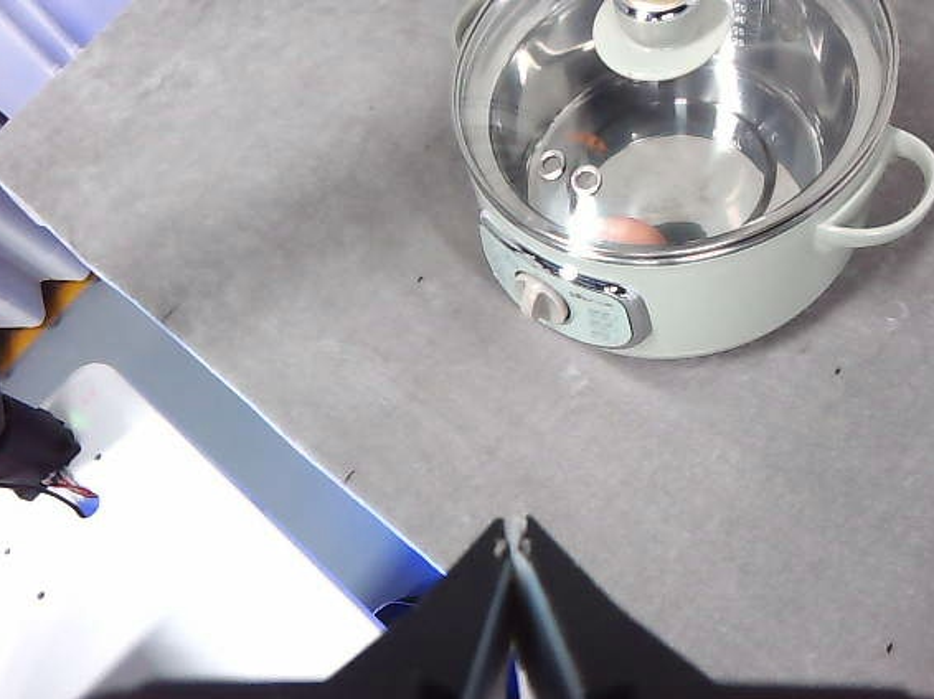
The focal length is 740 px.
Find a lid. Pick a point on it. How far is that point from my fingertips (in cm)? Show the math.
Where the fingertips would meet: at (514, 536), depth ≈ 13.4 cm
Lid: at (636, 131), depth ≈ 53.7 cm
Forward = object depth − fingertip depth = 53.7 − 13.4 = 40.3 cm
Right of the fingertips ≈ 8.7 cm
Down from the fingertips ≈ -21.5 cm
Straight-line distance = √(forward² + right² + down²) = √(40.3² + 8.7² + (-21.5)²) = 46.5 cm
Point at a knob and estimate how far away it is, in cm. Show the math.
Position in the image: (540, 300)
Edges: (516, 289), (568, 315)
Size in pixels = √((568 − 516)² + (315 − 289)²) = 58 px
Actual size ≈ 3.4 cm
Depth = focal length × actual size ÷ size in pixels = 740 × 3.4 ÷ 58 = 43.4 cm
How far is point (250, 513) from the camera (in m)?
0.512
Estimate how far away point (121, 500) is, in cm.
53.5
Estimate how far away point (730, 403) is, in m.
0.477
